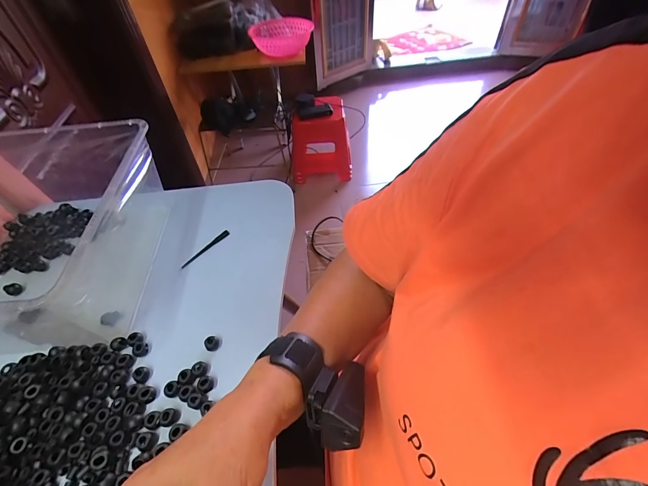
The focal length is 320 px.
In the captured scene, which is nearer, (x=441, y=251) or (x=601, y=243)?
(x=601, y=243)

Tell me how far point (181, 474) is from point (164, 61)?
2.169 meters

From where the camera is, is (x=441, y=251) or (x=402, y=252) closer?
(x=441, y=251)

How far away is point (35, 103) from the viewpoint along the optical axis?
958mm

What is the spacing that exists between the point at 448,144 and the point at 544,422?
6.40 inches

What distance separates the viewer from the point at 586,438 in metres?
0.134

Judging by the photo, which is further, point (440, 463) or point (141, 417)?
point (141, 417)

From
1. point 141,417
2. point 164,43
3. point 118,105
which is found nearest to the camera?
point 141,417

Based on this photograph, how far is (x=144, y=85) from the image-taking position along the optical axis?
4.565ft

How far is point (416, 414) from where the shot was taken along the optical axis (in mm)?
189

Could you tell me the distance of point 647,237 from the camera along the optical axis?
0.137m

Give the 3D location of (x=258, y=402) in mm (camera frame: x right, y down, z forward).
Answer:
(-44, 107, 216)

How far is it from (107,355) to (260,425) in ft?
0.956

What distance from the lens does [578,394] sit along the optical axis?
0.139 metres

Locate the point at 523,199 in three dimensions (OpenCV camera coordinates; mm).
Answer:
(106, -23, 171)

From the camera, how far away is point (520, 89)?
0.182 metres

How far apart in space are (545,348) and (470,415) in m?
0.052

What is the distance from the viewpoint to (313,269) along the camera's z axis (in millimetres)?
772

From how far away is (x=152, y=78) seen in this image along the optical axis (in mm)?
1416

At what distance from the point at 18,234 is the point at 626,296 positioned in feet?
2.453

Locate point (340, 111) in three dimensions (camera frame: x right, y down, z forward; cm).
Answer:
(8.3, -66.5, 162.5)

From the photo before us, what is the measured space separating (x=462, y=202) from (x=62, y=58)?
147.2 cm

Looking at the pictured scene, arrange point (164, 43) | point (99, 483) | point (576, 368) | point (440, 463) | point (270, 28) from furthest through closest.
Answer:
1. point (270, 28)
2. point (164, 43)
3. point (99, 483)
4. point (440, 463)
5. point (576, 368)
